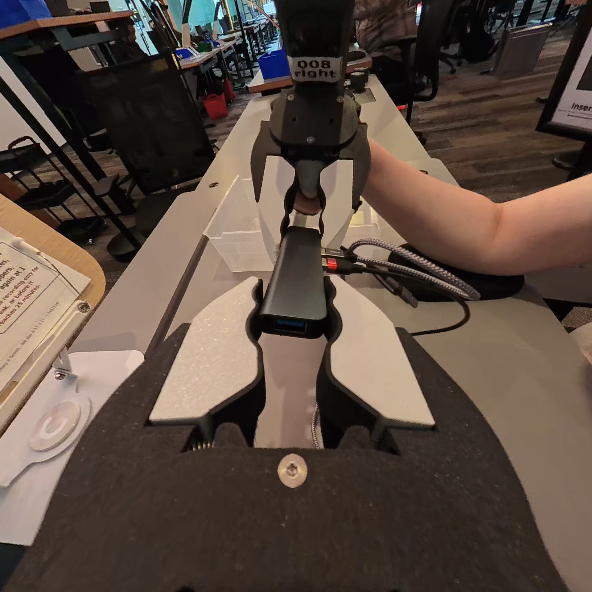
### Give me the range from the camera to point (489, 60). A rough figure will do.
353 centimeters, roughly.

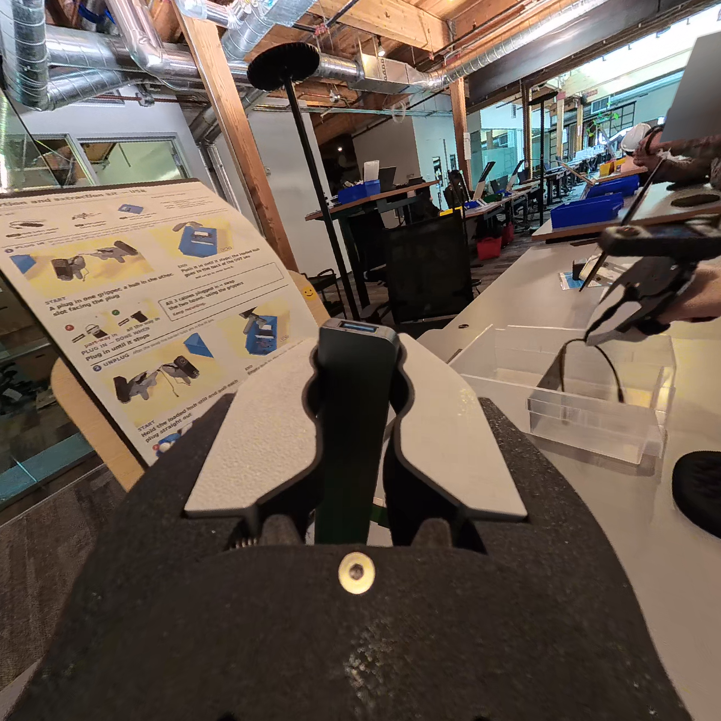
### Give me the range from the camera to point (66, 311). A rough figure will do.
31 centimeters, roughly.

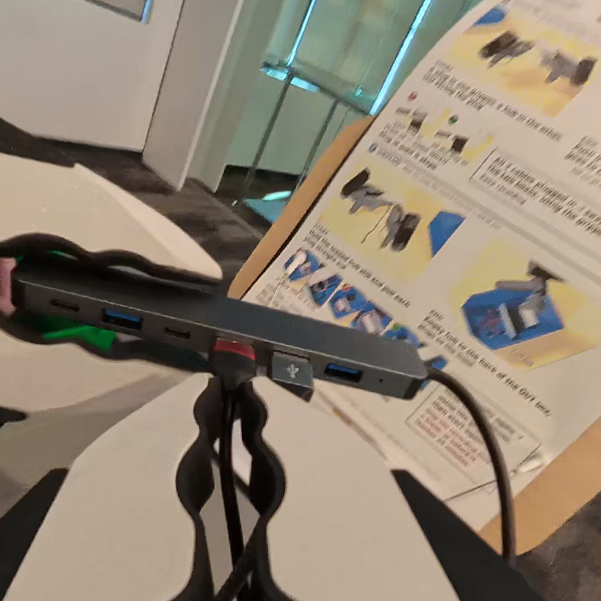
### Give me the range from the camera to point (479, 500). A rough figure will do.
38 centimeters, roughly.

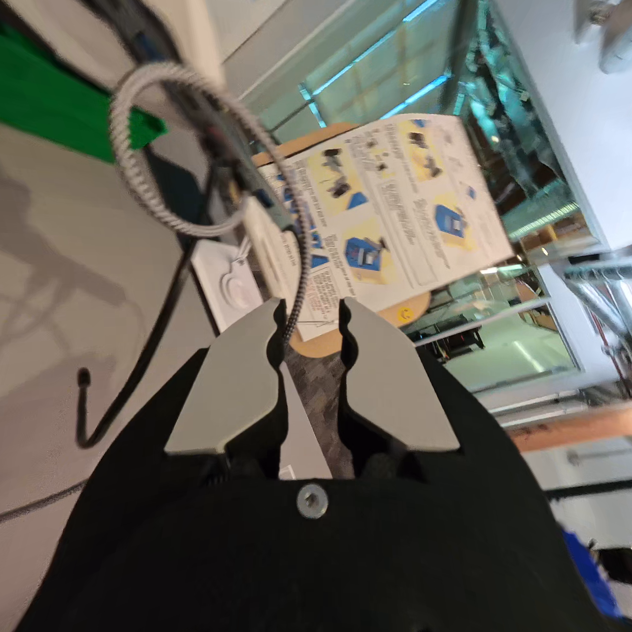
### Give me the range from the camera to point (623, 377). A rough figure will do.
307 centimeters, roughly.

